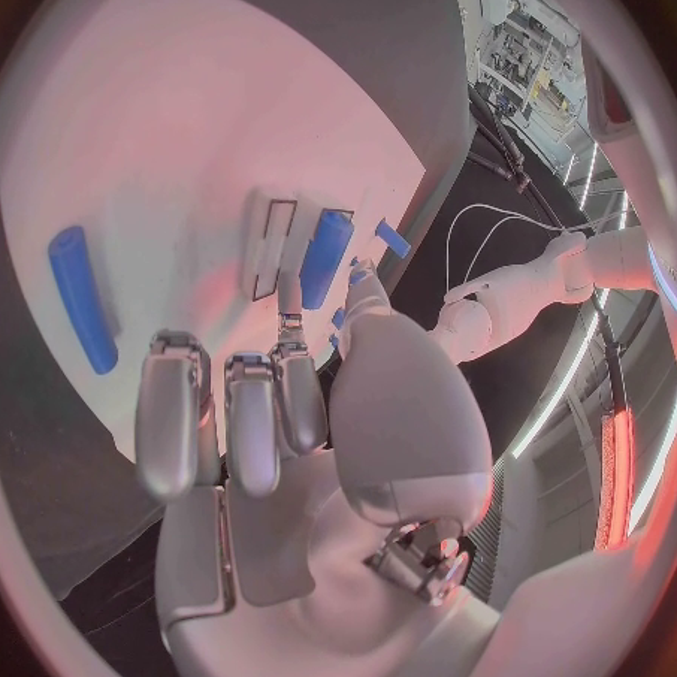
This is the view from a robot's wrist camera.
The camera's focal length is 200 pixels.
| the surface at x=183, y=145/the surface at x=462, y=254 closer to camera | the surface at x=183, y=145 |
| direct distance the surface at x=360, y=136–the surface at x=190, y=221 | 12.1 cm |
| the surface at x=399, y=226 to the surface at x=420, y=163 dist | 9.8 cm |
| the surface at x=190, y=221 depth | 6.8 cm |
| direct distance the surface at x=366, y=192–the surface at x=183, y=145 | 15.7 cm |
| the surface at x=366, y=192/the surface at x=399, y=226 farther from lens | the surface at x=399, y=226 |
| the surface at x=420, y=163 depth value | 22.9 cm |
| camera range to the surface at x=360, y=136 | 11.8 cm |
